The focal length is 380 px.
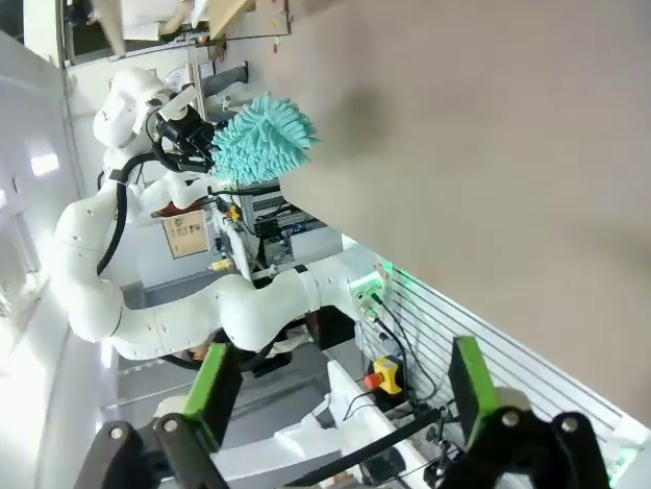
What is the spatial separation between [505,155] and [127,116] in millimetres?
686

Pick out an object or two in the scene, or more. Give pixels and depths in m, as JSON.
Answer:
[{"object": "duster", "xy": [260, 140], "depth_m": 0.474}]

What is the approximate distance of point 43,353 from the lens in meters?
2.338

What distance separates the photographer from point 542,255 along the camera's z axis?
318mm

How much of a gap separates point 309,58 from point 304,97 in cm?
8.6

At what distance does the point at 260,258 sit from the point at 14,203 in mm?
2490

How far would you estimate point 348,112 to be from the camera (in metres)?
0.573

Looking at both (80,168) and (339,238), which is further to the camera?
(80,168)

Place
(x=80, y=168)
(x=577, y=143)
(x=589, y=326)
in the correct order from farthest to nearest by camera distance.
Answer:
(x=80, y=168), (x=589, y=326), (x=577, y=143)

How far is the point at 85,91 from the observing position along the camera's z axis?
16.282ft

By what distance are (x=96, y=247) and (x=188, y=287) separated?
5.203 metres

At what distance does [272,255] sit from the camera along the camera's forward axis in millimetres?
2542

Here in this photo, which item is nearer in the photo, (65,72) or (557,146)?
(557,146)

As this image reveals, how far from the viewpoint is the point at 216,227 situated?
299.1cm

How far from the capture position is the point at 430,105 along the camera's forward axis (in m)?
0.403

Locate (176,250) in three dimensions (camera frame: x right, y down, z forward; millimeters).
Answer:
(-1237, 48, 2962)

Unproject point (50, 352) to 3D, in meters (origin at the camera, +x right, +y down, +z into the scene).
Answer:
(-2.327, 0.898, 2.486)

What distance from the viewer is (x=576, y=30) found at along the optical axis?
21.5 centimetres
